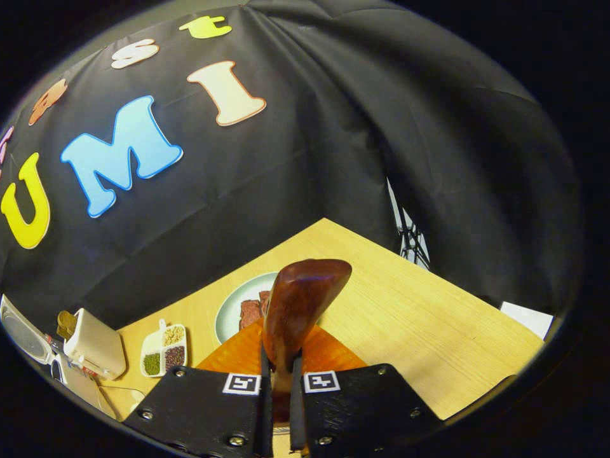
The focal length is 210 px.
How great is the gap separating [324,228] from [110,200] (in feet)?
2.04

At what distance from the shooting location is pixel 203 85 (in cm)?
41.9

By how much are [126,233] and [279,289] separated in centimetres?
60.3

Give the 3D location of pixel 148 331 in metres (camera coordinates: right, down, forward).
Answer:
(-0.396, 0.305, 0.347)

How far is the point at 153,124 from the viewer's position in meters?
0.39

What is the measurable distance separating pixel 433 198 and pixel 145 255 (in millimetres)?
878

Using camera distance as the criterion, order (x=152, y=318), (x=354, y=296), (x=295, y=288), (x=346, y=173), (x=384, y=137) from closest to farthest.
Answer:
(x=295, y=288), (x=354, y=296), (x=152, y=318), (x=384, y=137), (x=346, y=173)

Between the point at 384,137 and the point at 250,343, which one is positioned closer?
the point at 250,343

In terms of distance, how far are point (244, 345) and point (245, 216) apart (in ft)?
1.70

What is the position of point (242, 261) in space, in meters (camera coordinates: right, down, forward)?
(-0.192, 0.113, 0.604)

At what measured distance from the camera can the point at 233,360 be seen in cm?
7.7

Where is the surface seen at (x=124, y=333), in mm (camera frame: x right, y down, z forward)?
(-528, 361, 349)

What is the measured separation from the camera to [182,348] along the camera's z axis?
282mm

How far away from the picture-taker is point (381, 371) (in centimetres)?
6.3

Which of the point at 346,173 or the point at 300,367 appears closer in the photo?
the point at 300,367

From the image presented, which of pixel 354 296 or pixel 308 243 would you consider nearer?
pixel 354 296

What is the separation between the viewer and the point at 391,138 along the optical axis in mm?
520

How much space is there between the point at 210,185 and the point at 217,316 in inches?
15.39

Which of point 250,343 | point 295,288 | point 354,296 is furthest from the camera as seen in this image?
point 354,296

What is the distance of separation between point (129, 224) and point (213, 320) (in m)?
0.39

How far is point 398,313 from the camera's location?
10.11 inches

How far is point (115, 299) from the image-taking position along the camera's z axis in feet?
1.34

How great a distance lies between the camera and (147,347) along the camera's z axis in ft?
0.93
